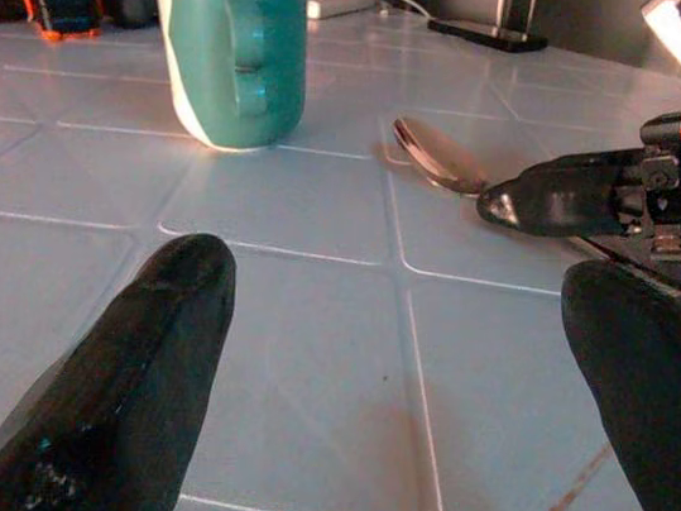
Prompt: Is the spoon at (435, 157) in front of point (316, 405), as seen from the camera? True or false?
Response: False.

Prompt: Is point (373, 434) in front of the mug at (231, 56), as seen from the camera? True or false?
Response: True.

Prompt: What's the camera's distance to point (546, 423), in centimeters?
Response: 14.9 centimeters.

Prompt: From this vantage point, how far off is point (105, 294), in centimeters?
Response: 19.0 centimeters.

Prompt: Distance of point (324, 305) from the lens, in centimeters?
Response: 18.9 centimeters.

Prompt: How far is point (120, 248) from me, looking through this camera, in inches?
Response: 8.4 inches.

